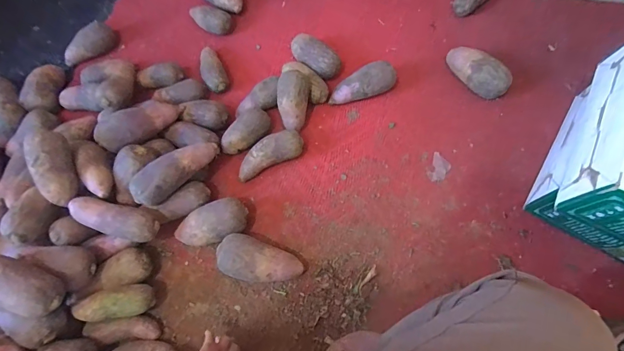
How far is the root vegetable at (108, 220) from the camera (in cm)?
69.3
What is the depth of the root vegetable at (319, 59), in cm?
88.1
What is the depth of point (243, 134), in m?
0.784
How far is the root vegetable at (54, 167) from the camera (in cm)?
67.1
